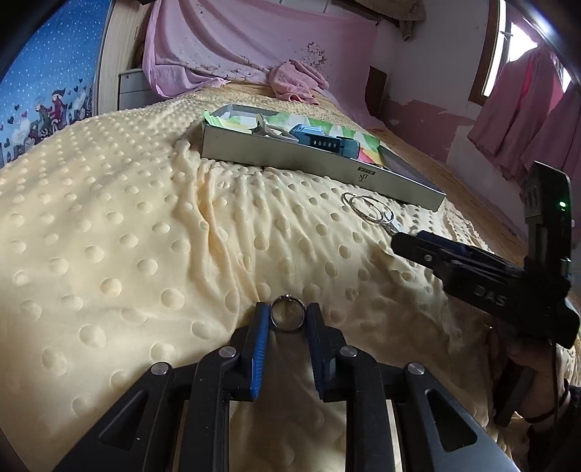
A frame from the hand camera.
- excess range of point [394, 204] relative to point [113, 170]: 4.6 inches
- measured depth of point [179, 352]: 3.0 inches
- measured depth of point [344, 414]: 3.1 inches
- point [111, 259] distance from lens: 3.4 inches
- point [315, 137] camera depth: 9.2 inches
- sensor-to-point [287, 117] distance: 15.3 inches
